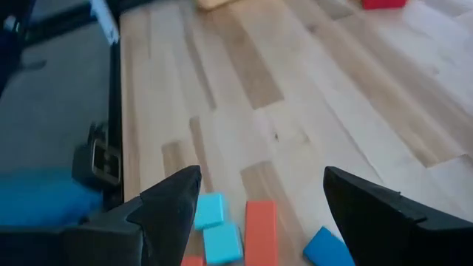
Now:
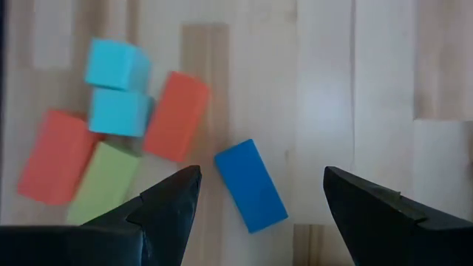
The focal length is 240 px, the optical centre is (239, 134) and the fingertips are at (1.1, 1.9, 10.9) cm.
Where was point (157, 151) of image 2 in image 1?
[258, 263]
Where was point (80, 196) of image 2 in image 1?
out of view
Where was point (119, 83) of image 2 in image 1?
[219, 218]
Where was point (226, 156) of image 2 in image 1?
[311, 247]
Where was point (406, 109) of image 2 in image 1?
[416, 164]
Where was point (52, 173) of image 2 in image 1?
out of view
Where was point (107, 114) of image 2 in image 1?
[215, 245]
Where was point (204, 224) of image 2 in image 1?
out of view
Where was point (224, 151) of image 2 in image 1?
[308, 244]
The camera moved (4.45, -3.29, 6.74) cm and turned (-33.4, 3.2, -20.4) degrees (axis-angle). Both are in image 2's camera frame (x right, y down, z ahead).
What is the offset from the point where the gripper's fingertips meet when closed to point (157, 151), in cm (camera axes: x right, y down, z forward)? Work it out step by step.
Match in image 1: (258, 263)
Lens distortion: small
With the camera's turn undone = (258, 263) rotated by (33.4, -3.2, 20.4) degrees = (226, 111)
Disparity in x = 226 - 157 = 69 px
Pixels from centre = 226 - 239 = -13 px
Depth = (focal length · move right - pixels from centre · move ahead) / disparity = (240 · 4.45 - (-13) · 6.74) / 69 = (1068 - (-87.62)) / 69 = 1155.62 / 69 = 16.7 cm
Right of the camera = (x - centre x) · depth / focal length = (157 - 239) · 16.7 / 240 = -5.7 cm
Down from the camera = (y - centre y) · depth / focal length = (151 - 134) · 16.7 / 240 = 1.2 cm
From the fingertips = (right, down, depth) - fingertips = (-5.7, 1.2, 16.7) - (1.1, 1.9, 10.9) = (-6.8, -0.7, 5.8) cm
Would the fingertips close on that exact spot? no
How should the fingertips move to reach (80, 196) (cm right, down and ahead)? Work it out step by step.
Match in image 1: out of view, so can't triangulate
Estimated depth ≈ 16.7 cm
Right of the camera ≈ -11.2 cm
Down from the camera ≈ 4.4 cm
From the fingertips = (right, down, depth) - fingertips = (-11.2, 4.4, 16.7) - (1.1, 1.9, 10.9) = (-12.3, 2.5, 5.8) cm
Would the fingertips close on that exact spot? no
